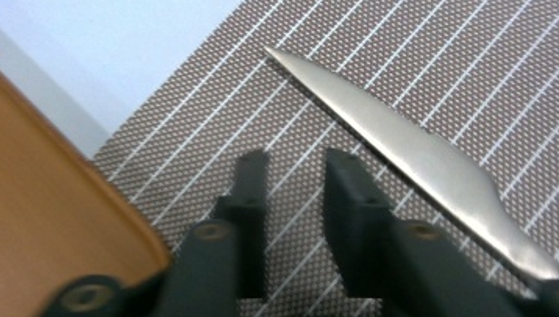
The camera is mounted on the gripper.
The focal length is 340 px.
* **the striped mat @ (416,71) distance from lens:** 13.6 centimetres
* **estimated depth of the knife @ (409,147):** 12.8 centimetres
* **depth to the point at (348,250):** 7.9 centimetres
